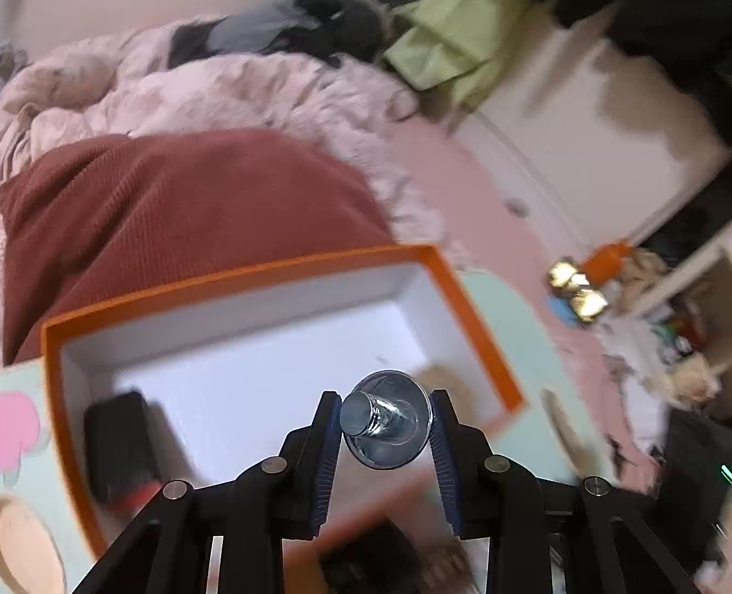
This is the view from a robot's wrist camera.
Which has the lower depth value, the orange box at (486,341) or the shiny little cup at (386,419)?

The shiny little cup

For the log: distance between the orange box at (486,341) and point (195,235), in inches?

7.6 inches

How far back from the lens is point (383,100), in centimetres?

71.5 centimetres

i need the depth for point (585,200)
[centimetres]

65.7 centimetres

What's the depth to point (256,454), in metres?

0.167 metres

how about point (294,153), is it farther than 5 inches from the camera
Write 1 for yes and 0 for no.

1

